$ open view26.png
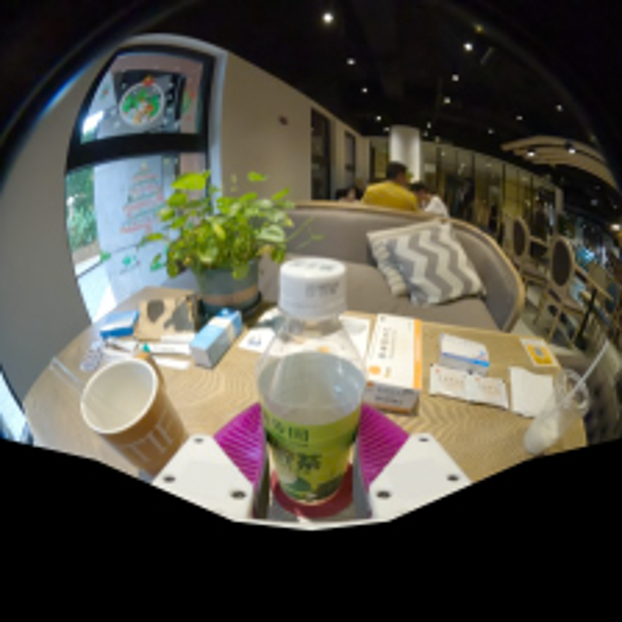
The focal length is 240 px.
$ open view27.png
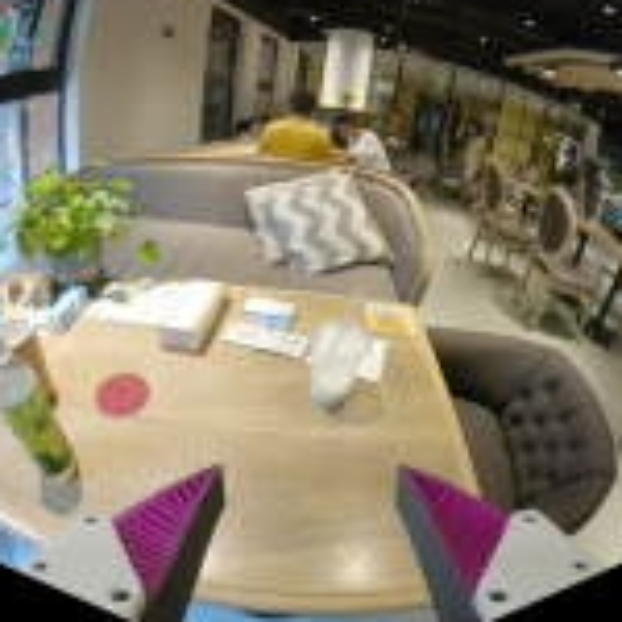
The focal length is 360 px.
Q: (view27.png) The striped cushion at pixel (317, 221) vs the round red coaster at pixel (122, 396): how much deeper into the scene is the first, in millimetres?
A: 870
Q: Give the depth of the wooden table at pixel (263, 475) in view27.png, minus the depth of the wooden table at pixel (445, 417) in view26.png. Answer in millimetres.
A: 155
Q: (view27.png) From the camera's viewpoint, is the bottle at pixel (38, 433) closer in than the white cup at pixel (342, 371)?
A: yes
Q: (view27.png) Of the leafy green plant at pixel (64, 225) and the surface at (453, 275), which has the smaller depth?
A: leafy green plant at pixel (64, 225)
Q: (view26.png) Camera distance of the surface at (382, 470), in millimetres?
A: 75
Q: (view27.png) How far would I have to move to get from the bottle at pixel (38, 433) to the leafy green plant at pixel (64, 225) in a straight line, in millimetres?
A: 460
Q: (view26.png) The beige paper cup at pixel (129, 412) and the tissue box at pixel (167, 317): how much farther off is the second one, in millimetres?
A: 261
